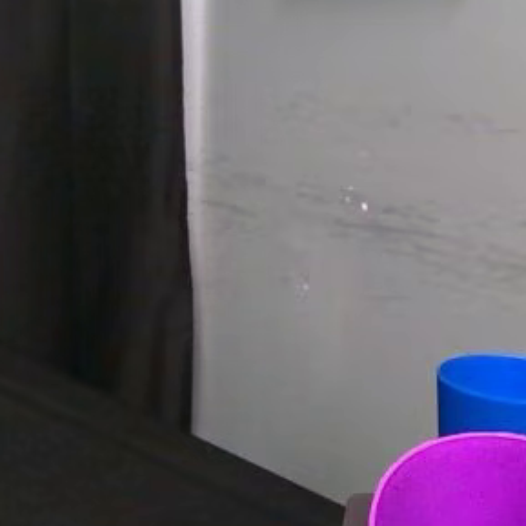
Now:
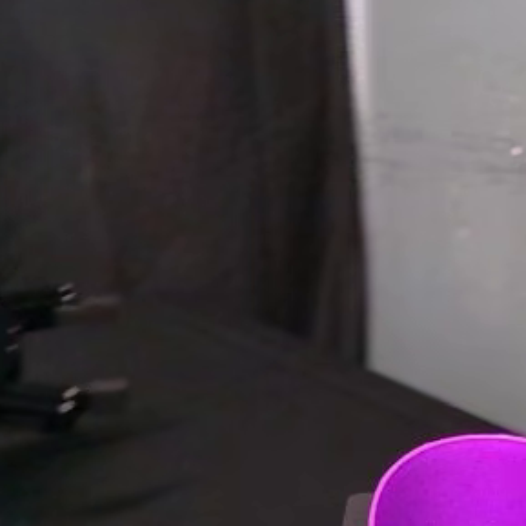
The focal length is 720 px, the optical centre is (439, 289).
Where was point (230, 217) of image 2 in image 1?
[40, 259]
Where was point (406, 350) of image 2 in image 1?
[238, 413]
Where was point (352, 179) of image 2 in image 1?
[185, 223]
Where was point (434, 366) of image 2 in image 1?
[267, 426]
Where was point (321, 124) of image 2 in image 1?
[153, 163]
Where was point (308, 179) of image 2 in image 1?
[136, 221]
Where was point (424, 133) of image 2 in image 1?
[267, 182]
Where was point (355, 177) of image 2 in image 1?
[189, 221]
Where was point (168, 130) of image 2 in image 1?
out of view
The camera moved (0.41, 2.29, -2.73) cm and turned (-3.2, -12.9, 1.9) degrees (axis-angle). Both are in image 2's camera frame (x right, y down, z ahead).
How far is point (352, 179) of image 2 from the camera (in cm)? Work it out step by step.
In image 1: (185, 223)
Lens distortion: small
With the camera's turn undone = (185, 223) rotated by (3.2, 12.9, -1.9) degrees = (353, 192)
Shift in y = 192 − 179 = 13 px
Pixels from centre = 192 − 289 = -97 px
Depth = (focal length × move down − pixels from centre × move ahead) ÷ shift = (720 × 2.29 − (-97) × (-2.73)) ÷ 13 = (1648.8 − 264.81) ÷ 13 = 1383.99 ÷ 13 = 106.5 cm
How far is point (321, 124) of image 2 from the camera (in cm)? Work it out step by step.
In image 1: (153, 163)
Lens distortion: small
With the camera's turn undone = (153, 163) rotated by (3.2, 12.9, -1.9) degrees = (322, 136)
Shift in y = 136 − 124 = 12 px
Pixels from centre = 136 − 289 = -153 px
Depth = (focal length × move down − pixels from centre × move ahead) ÷ shift = (720 × 2.29 − (-153) × (-2.73)) ÷ 12 = (1648.8 − 417.69) ÷ 12 = 1231.11 ÷ 12 = 102.6 cm
